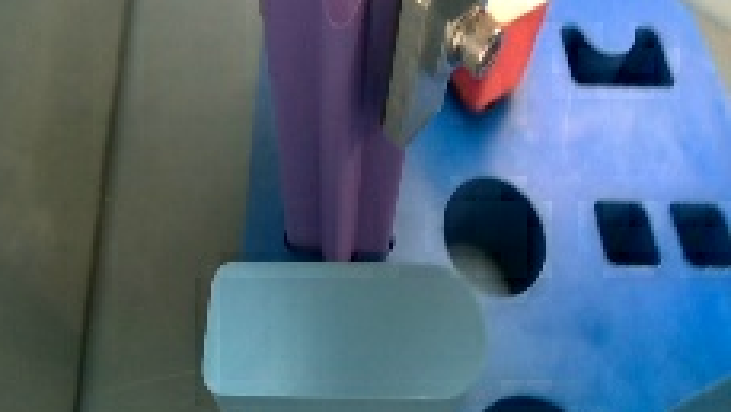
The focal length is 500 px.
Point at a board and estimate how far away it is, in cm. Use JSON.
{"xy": [627, 158], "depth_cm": 22.4}
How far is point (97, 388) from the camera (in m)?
0.238
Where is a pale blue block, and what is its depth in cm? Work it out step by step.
Position in the image: (339, 368)
Endpoints: (205, 380), (474, 380)
Span in pixels = 474 - 205 = 269 px
Real span ≈ 4.8 cm
Depth = focal length · real span / span in pixels = 500 · 4.8 / 269 = 8.9 cm
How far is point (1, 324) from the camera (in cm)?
21.7
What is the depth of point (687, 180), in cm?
21.7
